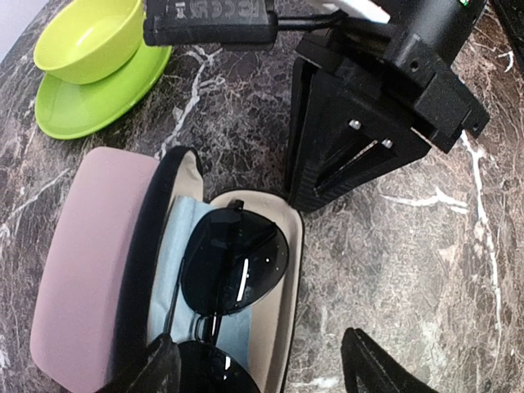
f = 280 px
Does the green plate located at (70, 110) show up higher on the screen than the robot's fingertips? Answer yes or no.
Yes
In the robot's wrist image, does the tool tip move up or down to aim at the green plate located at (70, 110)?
Up
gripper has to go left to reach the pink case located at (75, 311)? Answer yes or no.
Yes
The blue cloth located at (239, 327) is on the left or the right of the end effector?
Left
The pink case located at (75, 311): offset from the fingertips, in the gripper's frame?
11.0 cm to the left; 3.0 cm down; 3.3 cm forward
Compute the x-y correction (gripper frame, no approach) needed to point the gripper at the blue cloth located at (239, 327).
1.1 cm to the left; 3.7 cm down
